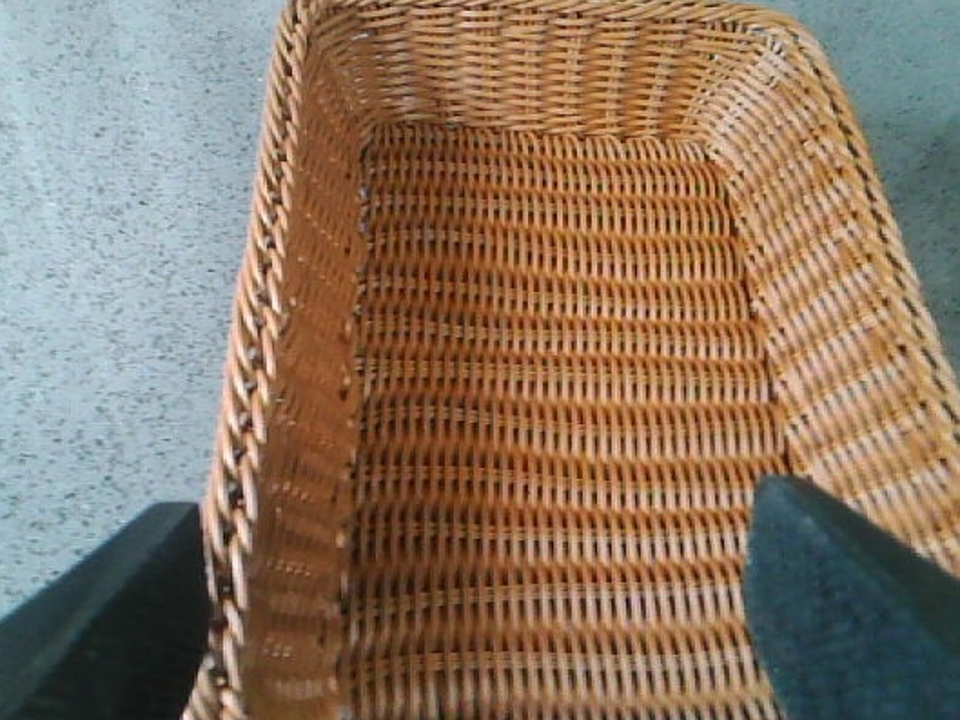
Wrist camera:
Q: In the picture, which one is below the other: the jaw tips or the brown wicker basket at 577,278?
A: The jaw tips
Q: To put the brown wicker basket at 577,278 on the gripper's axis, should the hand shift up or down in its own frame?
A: Down
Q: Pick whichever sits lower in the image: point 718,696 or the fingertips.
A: Point 718,696
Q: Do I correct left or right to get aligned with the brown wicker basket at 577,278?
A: Right
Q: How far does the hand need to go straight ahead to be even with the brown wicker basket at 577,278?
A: Approx. 0.264 m
